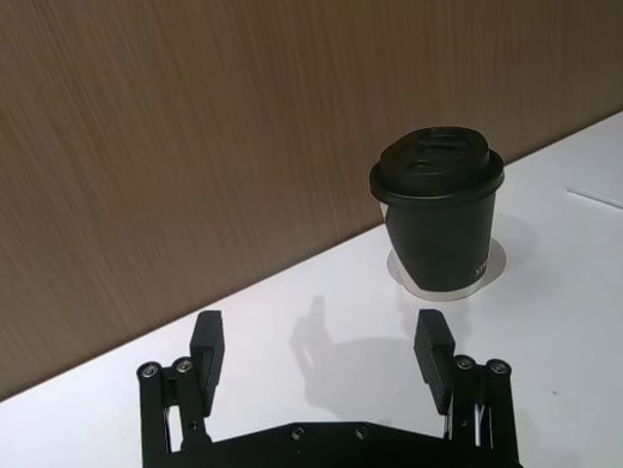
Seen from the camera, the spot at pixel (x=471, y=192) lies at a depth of 0.290 metres.
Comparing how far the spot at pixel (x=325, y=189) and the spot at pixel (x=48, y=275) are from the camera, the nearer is the spot at pixel (x=48, y=275).
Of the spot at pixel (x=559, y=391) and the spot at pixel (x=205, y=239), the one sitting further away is the spot at pixel (x=205, y=239).
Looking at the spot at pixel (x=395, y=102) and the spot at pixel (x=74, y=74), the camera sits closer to the spot at pixel (x=74, y=74).
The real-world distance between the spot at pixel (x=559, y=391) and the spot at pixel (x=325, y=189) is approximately 0.238 metres.
